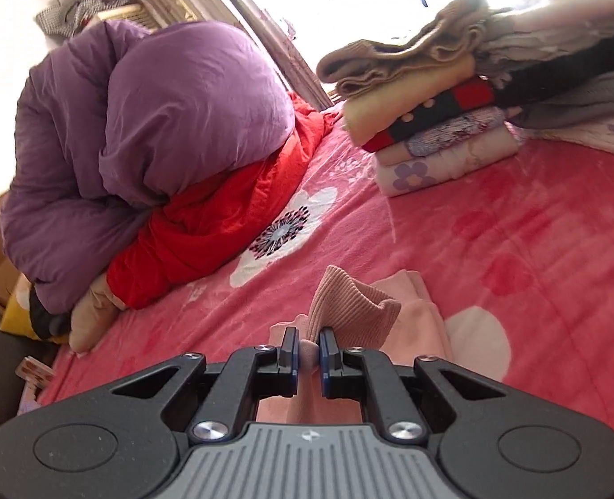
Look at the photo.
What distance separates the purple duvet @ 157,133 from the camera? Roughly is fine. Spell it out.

Four hundred ninety-five millimetres.

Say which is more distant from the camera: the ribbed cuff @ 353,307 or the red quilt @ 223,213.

The red quilt.

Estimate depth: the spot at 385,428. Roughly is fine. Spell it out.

Fifty-five millimetres.

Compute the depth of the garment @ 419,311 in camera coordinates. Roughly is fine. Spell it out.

Two hundred sixty-one millimetres.

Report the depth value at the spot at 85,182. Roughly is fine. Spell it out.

Six hundred thirty-six millimetres.

